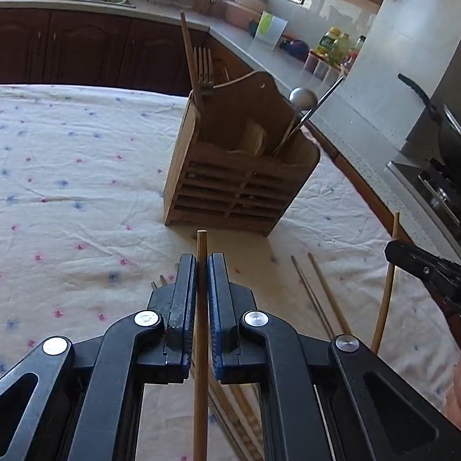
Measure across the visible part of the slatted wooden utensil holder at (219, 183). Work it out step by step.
Real size ≈ 18.8 cm
Edges: (236, 229), (252, 72)
Size in the image = √((252 - 236)² + (229 - 72)²) = 158 px
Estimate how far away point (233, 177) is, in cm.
31.1
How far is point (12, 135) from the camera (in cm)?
37.3
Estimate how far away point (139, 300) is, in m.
0.26
